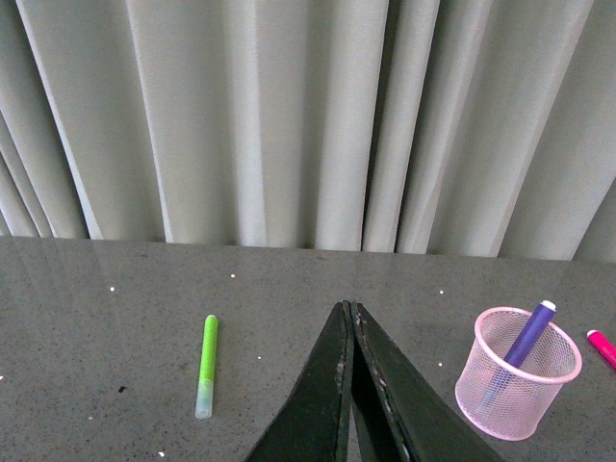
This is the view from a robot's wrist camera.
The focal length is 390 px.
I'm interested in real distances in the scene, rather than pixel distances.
If I drew a straight line from pixel column 131, row 367 to pixel column 342, row 283, how long would it be?
Answer:
It's about 300mm.
For this image, is the camera closer to pixel column 131, row 367 or not, when compared with pixel column 342, row 283? Answer yes or no.
Answer:
yes
Please verify whether the lens is less than 210mm from pixel column 216, row 324. Answer yes or no.
Answer:
no
Checking: how far is pixel column 88, row 140 from my camera right now?
Answer:
The depth is 547mm.
How far are pixel column 216, row 324 and pixel column 88, row 140 from each other?
Answer:
Straight line: 328mm.
What distance is there between pixel column 471, row 79 and pixel column 253, row 301?
Answer:
They're about 414mm apart.
